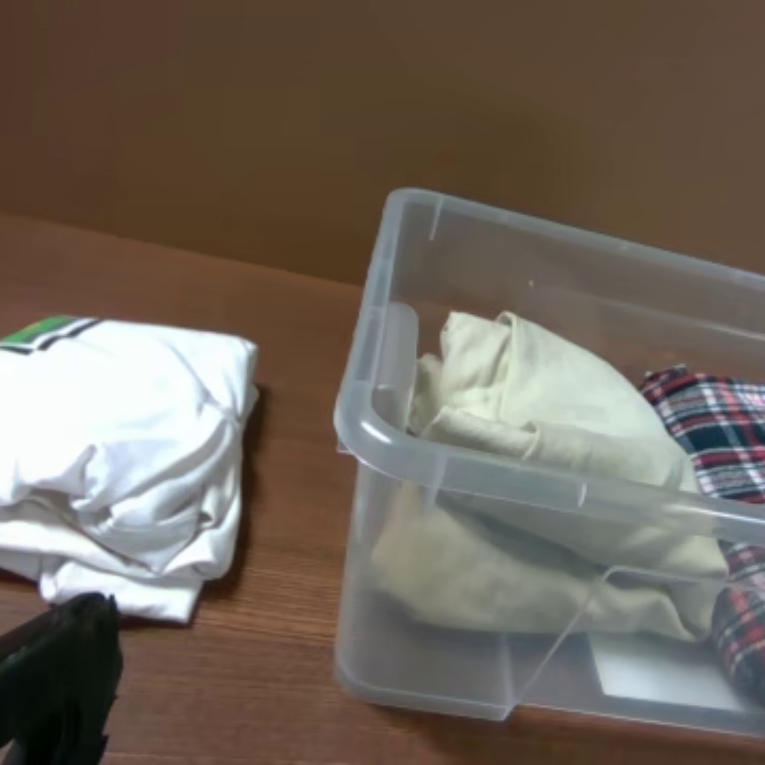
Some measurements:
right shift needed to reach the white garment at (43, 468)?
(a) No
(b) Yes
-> a
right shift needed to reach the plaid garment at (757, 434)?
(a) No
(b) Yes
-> b
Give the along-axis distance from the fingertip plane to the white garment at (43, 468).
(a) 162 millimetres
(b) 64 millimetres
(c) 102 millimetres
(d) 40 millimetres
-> a
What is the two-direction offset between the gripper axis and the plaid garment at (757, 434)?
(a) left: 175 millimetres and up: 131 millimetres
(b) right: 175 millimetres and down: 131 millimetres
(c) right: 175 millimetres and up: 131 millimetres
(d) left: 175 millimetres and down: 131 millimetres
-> b
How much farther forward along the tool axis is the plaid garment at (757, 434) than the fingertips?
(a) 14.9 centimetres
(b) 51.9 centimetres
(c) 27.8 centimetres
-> c
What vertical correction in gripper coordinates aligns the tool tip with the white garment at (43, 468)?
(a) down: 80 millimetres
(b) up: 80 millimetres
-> a
